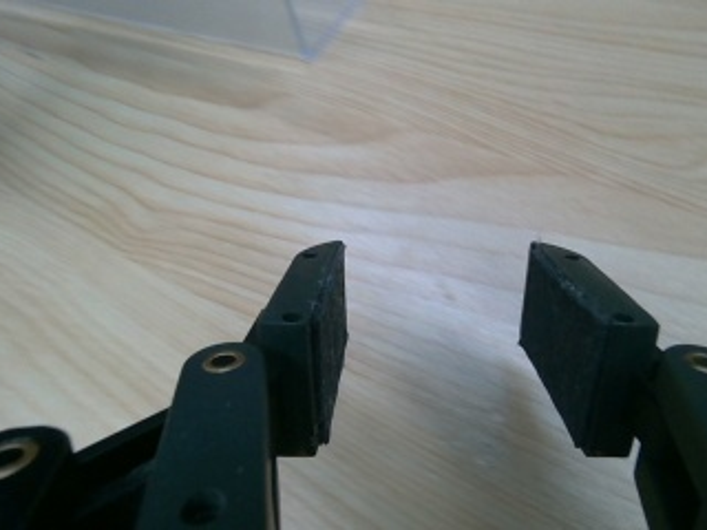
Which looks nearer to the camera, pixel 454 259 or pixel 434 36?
pixel 454 259

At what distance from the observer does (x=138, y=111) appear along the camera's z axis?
0.207 m

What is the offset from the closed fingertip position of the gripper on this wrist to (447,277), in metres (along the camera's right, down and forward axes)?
(0.009, -0.003, 0.029)

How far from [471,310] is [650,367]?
65 millimetres

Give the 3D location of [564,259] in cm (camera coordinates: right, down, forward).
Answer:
(4.1, -0.1, 9.0)

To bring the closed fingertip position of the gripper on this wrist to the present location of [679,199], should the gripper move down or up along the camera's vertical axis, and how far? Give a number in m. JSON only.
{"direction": "up", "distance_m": 0.026}

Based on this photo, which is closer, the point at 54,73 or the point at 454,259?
the point at 454,259

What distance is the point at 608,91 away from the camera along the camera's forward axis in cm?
16.1

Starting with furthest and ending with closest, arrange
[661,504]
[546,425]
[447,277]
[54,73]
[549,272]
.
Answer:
[54,73] > [447,277] > [546,425] > [549,272] > [661,504]

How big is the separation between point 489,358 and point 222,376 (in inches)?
3.14

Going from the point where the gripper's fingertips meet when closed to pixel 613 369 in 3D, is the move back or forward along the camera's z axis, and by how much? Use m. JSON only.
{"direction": "back", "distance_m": 0.041}

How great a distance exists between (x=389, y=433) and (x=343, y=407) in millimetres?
14

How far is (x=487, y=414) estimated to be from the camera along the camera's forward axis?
0.119m

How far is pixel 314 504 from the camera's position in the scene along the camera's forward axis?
0.118 metres

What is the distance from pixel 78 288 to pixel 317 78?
0.116 m

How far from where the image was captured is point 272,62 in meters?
0.205

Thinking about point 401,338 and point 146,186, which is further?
point 146,186

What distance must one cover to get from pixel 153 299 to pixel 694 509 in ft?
0.488

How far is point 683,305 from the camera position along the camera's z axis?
12.0 cm

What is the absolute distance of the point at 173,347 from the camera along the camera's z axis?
5.85 inches

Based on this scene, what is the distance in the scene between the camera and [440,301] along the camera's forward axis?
0.137m

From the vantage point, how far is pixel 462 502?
110 mm

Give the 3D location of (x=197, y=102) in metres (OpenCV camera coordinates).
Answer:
(-0.063, -0.066, 0.202)

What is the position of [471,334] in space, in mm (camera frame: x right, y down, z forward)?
(33, 19, 130)

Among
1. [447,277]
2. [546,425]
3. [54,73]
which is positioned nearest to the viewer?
[546,425]

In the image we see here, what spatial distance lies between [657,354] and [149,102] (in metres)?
0.208

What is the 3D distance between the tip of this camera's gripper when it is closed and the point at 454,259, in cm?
3.4
